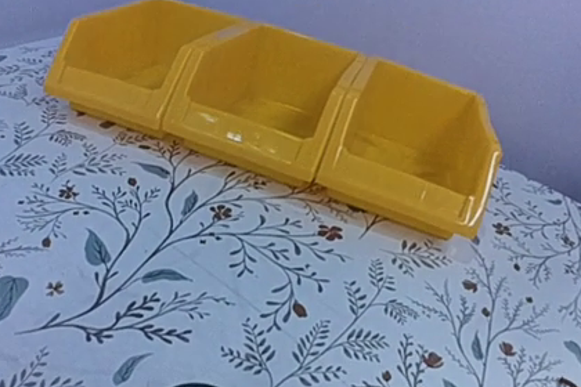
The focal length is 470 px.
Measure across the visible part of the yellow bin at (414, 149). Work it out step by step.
True size ≈ 12.0 cm
Opposite edges: (336, 121), (495, 178)
Size in the image = √((495 - 336)² + (178 - 121)²) = 169 px
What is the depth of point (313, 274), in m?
0.283
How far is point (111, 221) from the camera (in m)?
0.275
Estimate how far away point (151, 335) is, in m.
0.215
